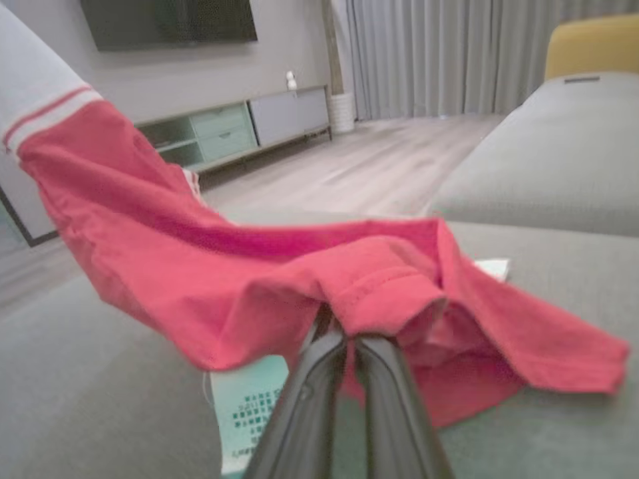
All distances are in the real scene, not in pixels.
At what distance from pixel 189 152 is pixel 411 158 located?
143.1 centimetres

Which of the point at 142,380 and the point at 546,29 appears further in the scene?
the point at 546,29

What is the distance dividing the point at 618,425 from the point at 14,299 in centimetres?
182.3

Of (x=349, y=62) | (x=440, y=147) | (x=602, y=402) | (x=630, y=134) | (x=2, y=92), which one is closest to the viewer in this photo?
(x=602, y=402)

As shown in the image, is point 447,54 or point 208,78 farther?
point 447,54

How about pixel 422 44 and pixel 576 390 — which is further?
pixel 422 44

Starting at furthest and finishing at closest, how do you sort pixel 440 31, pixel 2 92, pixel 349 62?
pixel 349 62 → pixel 440 31 → pixel 2 92

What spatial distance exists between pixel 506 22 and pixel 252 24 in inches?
87.95

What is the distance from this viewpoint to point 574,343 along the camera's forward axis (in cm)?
16.4

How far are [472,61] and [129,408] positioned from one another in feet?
12.757

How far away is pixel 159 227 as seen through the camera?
201mm

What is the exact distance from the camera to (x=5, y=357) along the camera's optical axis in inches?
13.24

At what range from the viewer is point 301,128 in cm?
290.2

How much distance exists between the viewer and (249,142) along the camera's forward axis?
2.483 metres

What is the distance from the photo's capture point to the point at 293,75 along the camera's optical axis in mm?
3250

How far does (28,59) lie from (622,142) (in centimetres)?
86.3

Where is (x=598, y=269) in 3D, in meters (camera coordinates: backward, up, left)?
(-0.254, -0.024, -0.236)

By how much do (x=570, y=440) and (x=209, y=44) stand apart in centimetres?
288.2

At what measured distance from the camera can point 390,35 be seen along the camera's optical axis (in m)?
3.596

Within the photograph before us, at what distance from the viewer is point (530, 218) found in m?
0.502

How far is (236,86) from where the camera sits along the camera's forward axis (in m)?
2.770

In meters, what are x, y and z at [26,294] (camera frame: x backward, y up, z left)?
(-1.352, -0.220, 1.166)

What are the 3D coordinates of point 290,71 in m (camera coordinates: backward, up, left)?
(-3.225, 1.572, 0.265)
